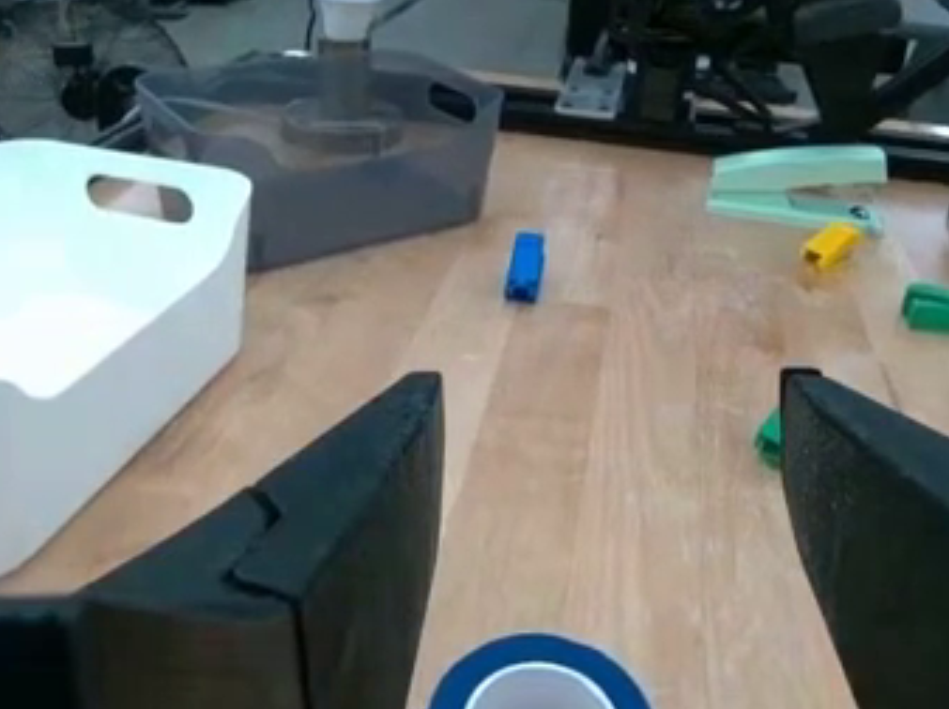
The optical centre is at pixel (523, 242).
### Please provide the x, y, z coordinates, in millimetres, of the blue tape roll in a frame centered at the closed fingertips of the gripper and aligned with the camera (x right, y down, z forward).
(-4, 101, 142)

